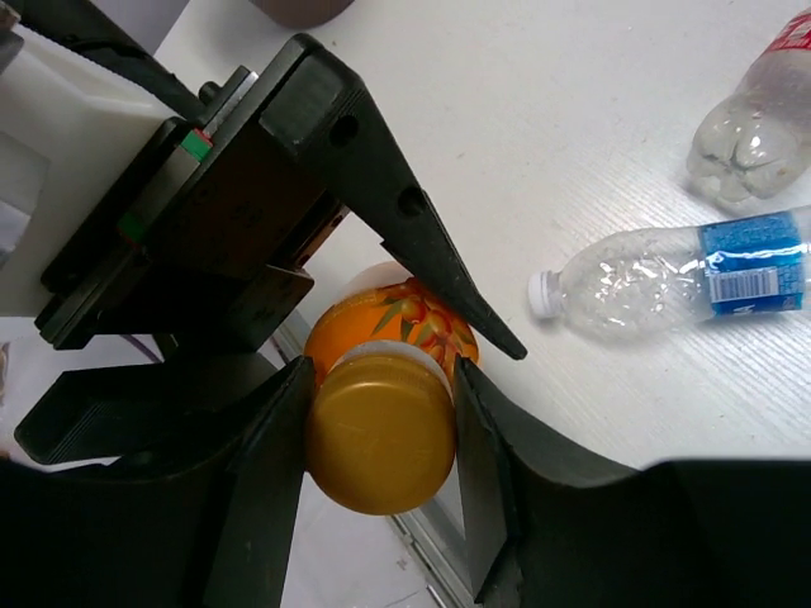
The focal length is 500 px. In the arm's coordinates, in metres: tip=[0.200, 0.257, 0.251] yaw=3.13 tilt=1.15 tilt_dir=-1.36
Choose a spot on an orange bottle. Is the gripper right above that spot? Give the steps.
Orange bottle: pixel (395, 332)
Spot straight below the gripper: (384, 366)
Gap right in the image ≈ 0.003 m
Gap up in the image ≈ 0.010 m
Image right, in the arm's axes = (cos(yaw), sin(yaw)) = (cos(3.13), sin(3.13)) = (-1.000, 0.012)
Image up, in the arm's axes = (-sin(yaw), cos(yaw)) = (-0.012, -1.000)
Move = gap right × image right + gap up × image up = 0.003 × (-1.000, 0.012) + 0.010 × (-0.012, -1.000) = (-0.003, -0.010) m
Goal = tip + move = (0.200, 0.257) + (-0.003, -0.010) = (0.197, 0.247) m
Length of the move = √((-0.003)² + (-0.010)²) = 0.010 m
Lined up (within 0.02 m)? 0.010 < 0.02, so yes
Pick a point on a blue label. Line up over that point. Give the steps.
Blue label: pixel (748, 264)
Spot straight below the gripper: (384, 366)
Gap right in the image ≈ 0.124 m
Gap up in the image ≈ 0.065 m
Image right, in the arm's axes = (cos(yaw), sin(yaw)) = (cos(3.13), sin(3.13)) = (-1.000, 0.012)
Image up, in the arm's axes = (-sin(yaw), cos(yaw)) = (-0.012, -1.000)
Move = gap right × image right + gap up × image up = 0.124 × (-1.000, 0.012) + 0.065 × (-0.012, -1.000) = (-0.125, -0.064) m
Goal = tip + move = (0.200, 0.257) + (-0.125, -0.064) = (0.075, 0.193) m
Length of the move = √((-0.125)² + (-0.064)²) = 0.140 m
Lined up before the move (within 0.02 m)? 0.140 ≥ 0.02, so no
